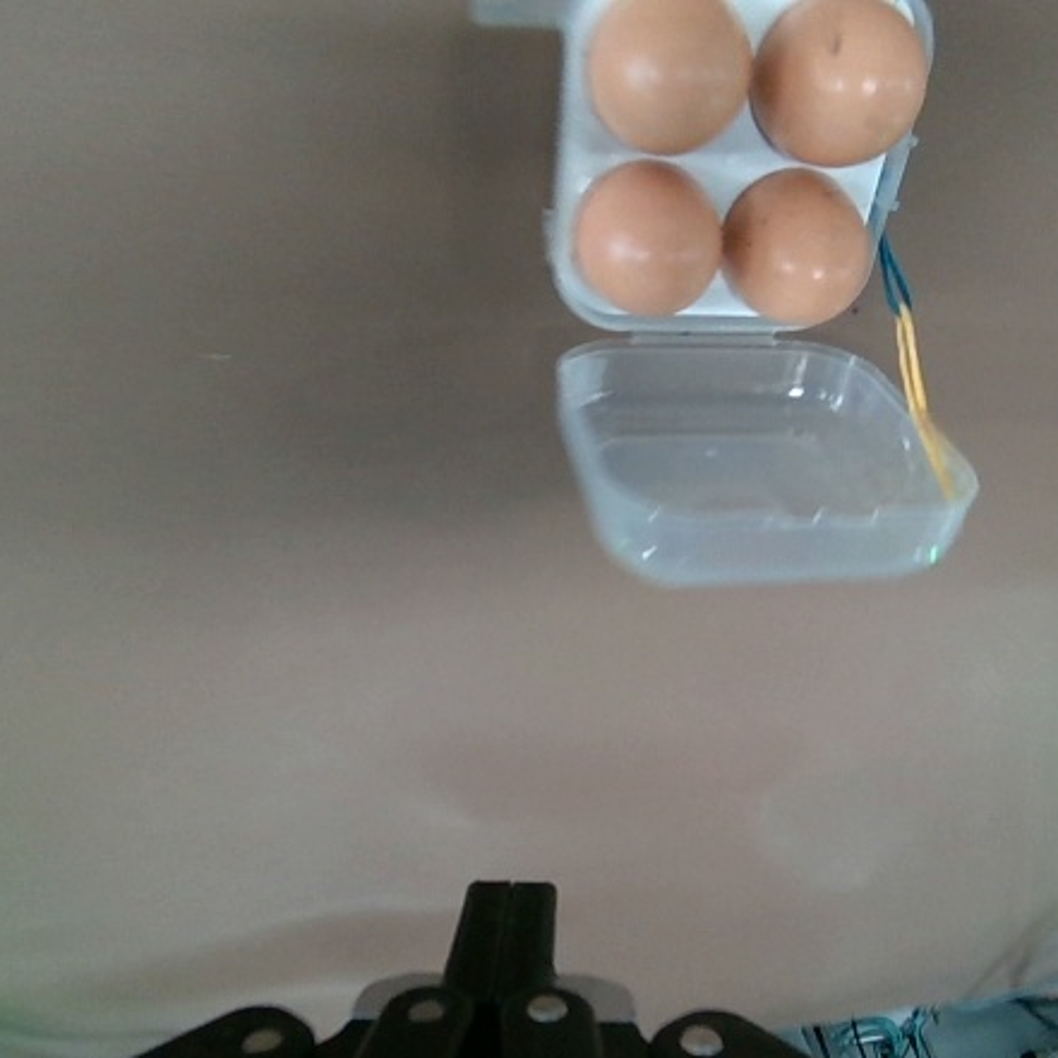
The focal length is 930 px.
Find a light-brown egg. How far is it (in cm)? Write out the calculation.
Pixel: (797, 241)
Edges: (743, 194), (849, 301)
Span in the image = sqrt((849 - 743)^2 + (301 - 194)^2) = 151 px
Physical span: about 4.5 cm
Depth = focal length * physical span / span in the image = 930 * 4.5 / 151 = 27.7 cm
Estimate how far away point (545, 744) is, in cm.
48.0
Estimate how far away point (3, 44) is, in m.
0.248
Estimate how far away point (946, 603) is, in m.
0.462
